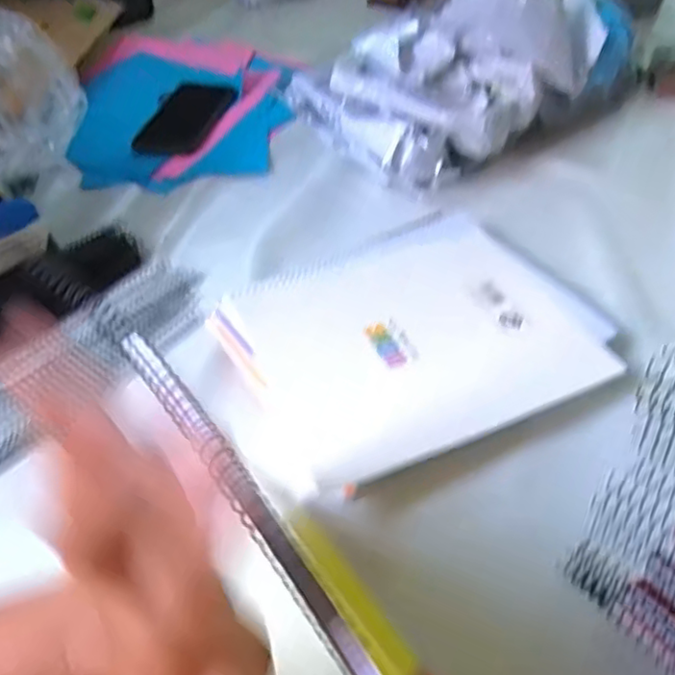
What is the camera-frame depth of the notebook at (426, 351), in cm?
51.9
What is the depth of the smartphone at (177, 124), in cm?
82.8
